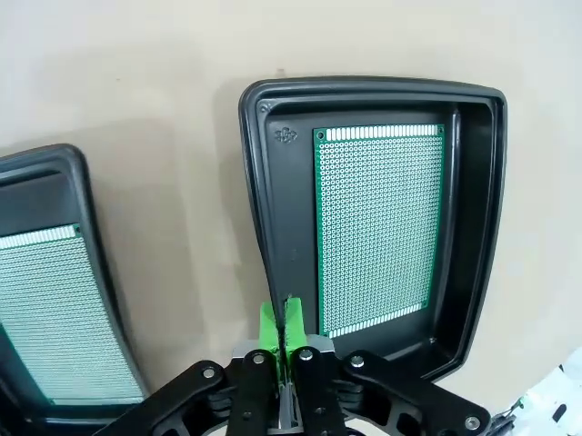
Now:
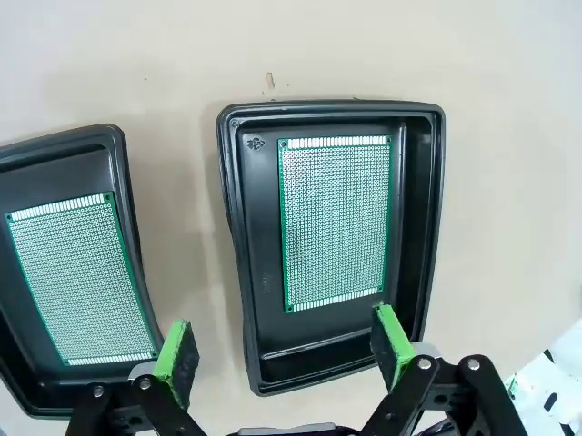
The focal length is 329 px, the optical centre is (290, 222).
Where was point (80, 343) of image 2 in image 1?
[62, 384]
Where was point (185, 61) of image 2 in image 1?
[170, 53]
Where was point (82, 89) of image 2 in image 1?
[42, 94]
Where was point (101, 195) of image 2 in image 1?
[70, 228]
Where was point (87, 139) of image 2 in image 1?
[40, 164]
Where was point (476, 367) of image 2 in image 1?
on the gripper
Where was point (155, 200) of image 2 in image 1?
[135, 233]
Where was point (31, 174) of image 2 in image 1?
out of view
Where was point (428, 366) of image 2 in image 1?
on the gripper
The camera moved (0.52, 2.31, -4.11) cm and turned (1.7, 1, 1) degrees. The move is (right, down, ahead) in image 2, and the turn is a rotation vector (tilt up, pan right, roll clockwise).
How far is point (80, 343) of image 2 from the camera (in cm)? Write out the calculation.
In image 1: (62, 384)
Lens distortion: too large to triangulate
Depth by eye ≈ 18.4 cm
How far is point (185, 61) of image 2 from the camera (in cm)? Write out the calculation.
In image 1: (170, 53)
Lens distortion: too large to triangulate
Depth by eye ≈ 15.9 cm
